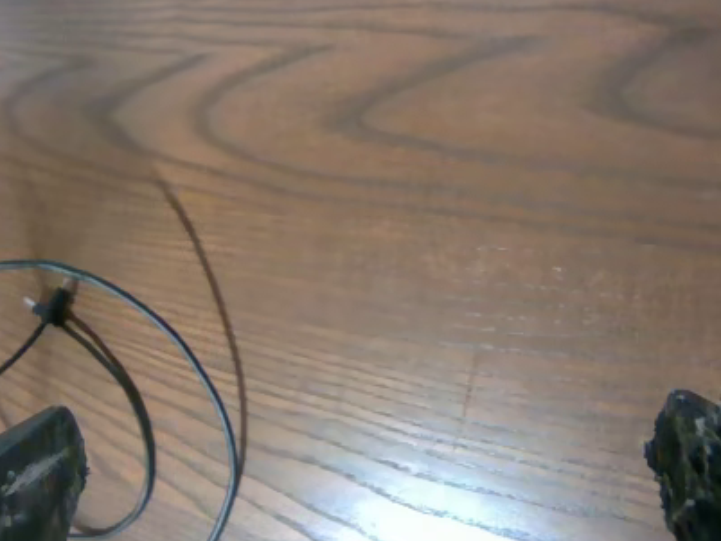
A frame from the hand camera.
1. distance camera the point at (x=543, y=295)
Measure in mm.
Roughly 278 millimeters from the viewpoint.
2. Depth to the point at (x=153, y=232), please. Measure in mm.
Somewhere near 383 millimeters.
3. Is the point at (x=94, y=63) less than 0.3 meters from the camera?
no
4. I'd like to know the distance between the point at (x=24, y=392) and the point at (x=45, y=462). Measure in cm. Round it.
Best guess: 41 centimeters.
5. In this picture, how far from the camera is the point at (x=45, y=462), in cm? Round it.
Approximately 8 centimeters.
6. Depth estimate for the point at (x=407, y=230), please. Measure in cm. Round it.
That's 31 centimeters.
